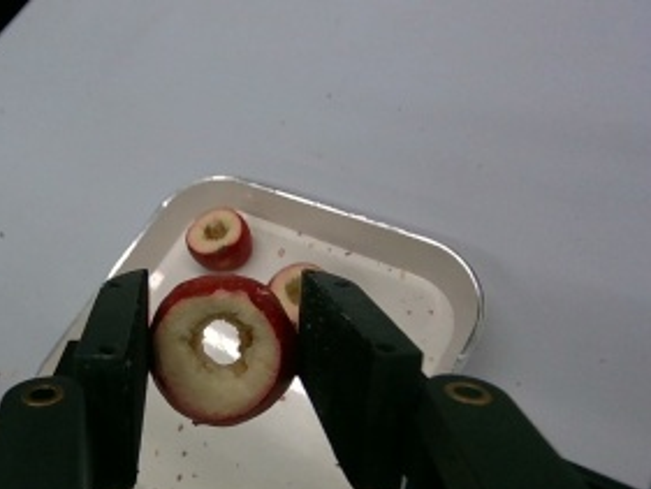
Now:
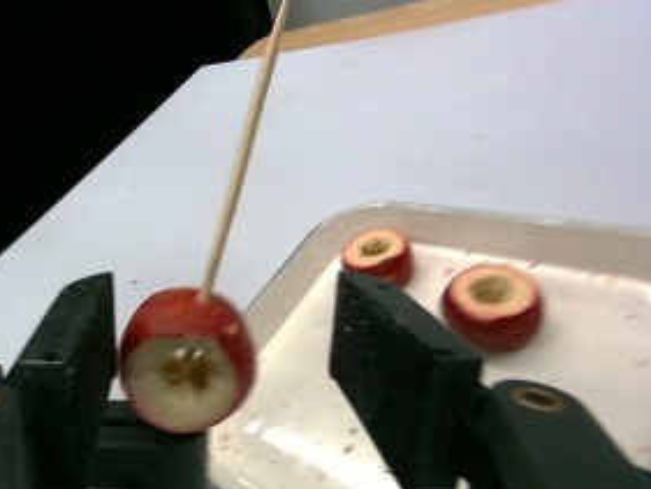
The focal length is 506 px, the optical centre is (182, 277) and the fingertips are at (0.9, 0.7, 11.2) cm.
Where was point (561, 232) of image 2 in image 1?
[372, 228]
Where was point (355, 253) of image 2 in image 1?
[199, 236]
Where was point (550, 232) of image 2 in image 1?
[361, 228]
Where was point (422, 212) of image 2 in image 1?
[264, 191]
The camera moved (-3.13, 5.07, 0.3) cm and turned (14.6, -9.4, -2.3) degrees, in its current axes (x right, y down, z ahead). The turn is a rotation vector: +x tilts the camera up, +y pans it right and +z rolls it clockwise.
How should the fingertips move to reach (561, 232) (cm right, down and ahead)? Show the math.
Same point in image 1: (372, 228)
Lens distortion: small
With the camera's turn undone = (372, 228) rotated by (-14.6, 9.4, 2.3) degrees = (476, 370)
Parallax in y = 370 − 232 = 138 px
Pixels from centre = 370 − 277 = 93 px
Depth = (focal length × move down − pixels from centre × move ahead) ÷ parallax = (506 × 5.07 − 93 × 0.3) ÷ 138 = (2565.42 − 27.9) ÷ 138 = 2537.52 ÷ 138 = 18.4 cm
Right of the camera ≈ 14.0 cm
Down from the camera ≈ -1.6 cm
Offset = (right, down, depth) − fingertips = (14.0, -1.6, 18.4) − (0.9, 0.7, 11.2) = (13.1, -2.3, 7.2) cm
Would the fingertips close on that exact spot? no
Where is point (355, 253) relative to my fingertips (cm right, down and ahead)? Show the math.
Same point in image 1: (199, 236)
Lens distortion: small
With the camera's turn undone = (199, 236) rotated by (-14.6, 9.4, 2.3) degrees = (284, 369)
Parallax in y = 369 − 253 = 116 px
Pixels from centre = 369 − 277 = 92 px
Depth = (focal length × move down − pixels from centre × move ahead) ÷ parallax = (506 × 5.07 − 92 × 0.3) ÷ 116 = (2565.42 − 27.6) ÷ 116 = 2537.82 ÷ 116 = 21.9 cm
Right of the camera = (x − centre x) × depth ÷ focal length = (355 − 182) × 21.9 ÷ 506 = 7.5 cm
Down from the camera = (y − centre y) × depth ÷ focal length = (253 − 277) × 21.9 ÷ 506 = -1.0 cm
Offset = (right, down, depth) − fingertips = (7.5, -1.0, 21.9) − (0.9, 0.7, 11.2) = (6.6, -1.7, 10.7) cm
Would the fingertips close on that exact spot? no
